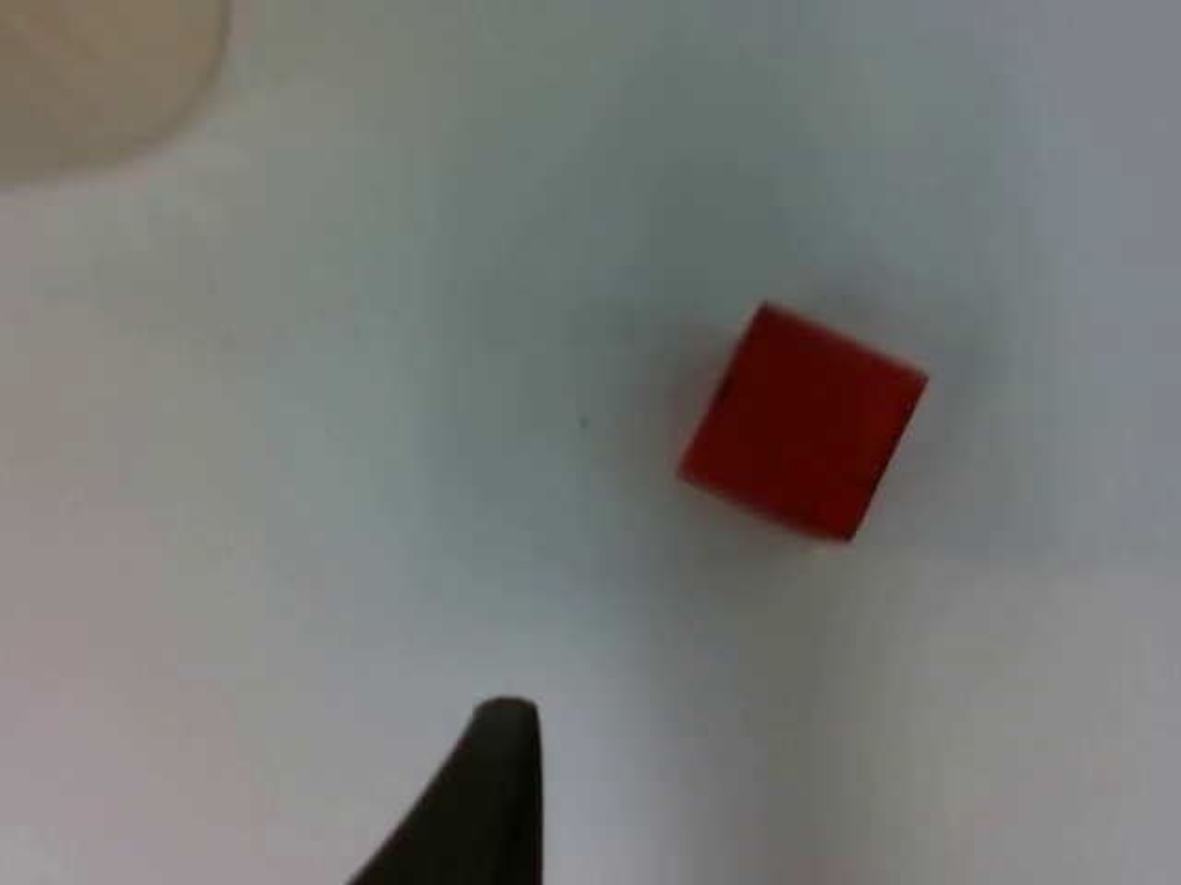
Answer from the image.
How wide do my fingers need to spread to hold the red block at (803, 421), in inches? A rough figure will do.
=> 2 inches
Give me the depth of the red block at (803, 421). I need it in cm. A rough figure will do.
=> 29 centimeters
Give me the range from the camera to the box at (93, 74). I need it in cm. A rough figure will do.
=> 32 centimeters
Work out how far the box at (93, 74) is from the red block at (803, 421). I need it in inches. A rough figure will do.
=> 9 inches
